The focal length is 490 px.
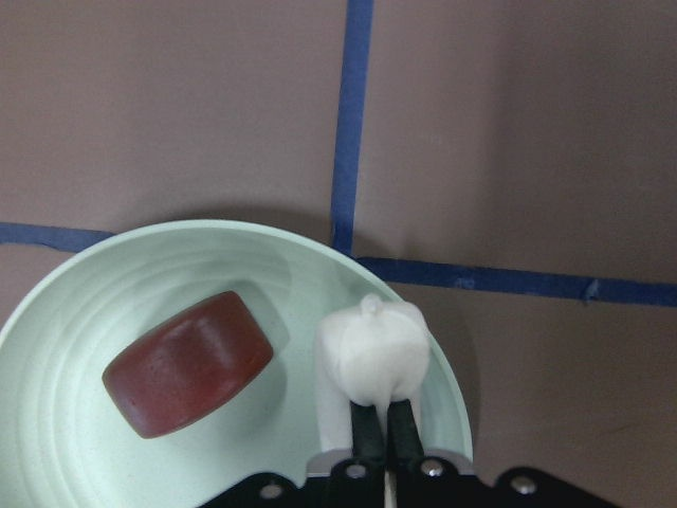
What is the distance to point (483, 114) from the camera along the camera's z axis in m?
0.194

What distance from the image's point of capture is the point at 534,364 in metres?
0.211

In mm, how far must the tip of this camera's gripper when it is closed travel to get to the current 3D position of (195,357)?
68

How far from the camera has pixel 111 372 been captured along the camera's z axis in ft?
0.578

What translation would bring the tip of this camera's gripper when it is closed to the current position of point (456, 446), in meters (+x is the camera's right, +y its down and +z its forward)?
(0.033, 0.017, 0.032)

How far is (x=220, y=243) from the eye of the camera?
187 millimetres

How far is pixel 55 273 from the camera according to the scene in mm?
179

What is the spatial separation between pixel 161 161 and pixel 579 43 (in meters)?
0.171

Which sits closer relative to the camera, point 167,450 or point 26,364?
point 26,364

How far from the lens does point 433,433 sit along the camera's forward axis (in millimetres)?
199

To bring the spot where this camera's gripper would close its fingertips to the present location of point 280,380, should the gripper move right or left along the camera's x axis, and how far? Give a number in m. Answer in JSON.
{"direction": "left", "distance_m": 0.038}

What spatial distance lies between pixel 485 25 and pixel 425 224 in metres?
0.079

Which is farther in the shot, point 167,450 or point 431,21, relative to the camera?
point 167,450

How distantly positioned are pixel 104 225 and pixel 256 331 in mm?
81

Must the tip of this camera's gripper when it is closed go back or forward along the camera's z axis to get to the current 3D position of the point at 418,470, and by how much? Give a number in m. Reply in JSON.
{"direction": "back", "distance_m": 0.047}

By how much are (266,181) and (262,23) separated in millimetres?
60

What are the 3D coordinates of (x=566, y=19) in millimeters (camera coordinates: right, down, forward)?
(86, -90, 187)

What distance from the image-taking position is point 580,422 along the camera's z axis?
0.215 meters

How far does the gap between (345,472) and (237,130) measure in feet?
0.450

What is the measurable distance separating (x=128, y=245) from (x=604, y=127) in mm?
188

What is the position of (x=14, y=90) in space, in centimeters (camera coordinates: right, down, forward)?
(-13.1, -6.6, 19.5)

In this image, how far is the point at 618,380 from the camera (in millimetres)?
211

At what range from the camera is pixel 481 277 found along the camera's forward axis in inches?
8.06

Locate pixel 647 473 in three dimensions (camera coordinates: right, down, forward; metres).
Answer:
(0.137, 0.098, 0.219)

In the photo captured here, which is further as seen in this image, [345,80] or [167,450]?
[167,450]
